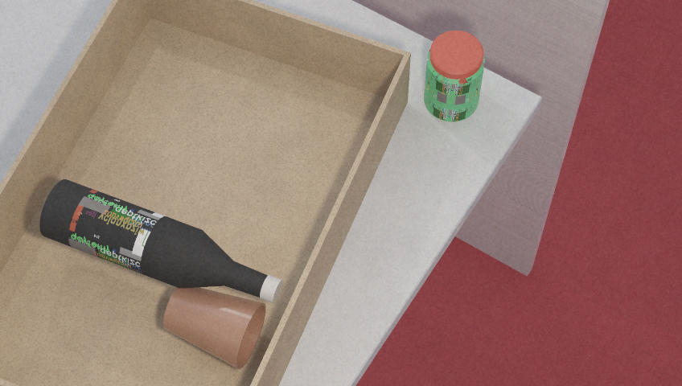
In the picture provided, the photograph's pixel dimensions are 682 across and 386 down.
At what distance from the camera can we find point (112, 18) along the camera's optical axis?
1719mm

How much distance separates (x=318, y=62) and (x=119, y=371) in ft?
1.641

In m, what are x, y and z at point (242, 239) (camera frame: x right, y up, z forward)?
(-0.129, -0.060, 1.676)

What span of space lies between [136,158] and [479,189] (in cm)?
46.4

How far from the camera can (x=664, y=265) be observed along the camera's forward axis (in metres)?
2.605

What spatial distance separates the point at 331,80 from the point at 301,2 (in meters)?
0.144

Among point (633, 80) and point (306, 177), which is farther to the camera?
point (633, 80)

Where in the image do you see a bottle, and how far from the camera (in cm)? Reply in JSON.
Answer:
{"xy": [145, 242], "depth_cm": 153.2}

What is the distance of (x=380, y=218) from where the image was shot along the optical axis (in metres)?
1.691

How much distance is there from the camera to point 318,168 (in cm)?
172.4

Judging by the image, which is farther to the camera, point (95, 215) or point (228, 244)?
point (228, 244)

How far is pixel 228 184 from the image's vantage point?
5.624 ft

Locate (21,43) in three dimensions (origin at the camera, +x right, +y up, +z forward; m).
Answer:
(-0.455, 0.212, 1.829)

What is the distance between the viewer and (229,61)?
1.807m

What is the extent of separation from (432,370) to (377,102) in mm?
879

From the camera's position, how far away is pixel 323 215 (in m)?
1.691

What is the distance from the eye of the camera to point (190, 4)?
1770 millimetres

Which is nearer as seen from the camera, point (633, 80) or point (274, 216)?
point (274, 216)
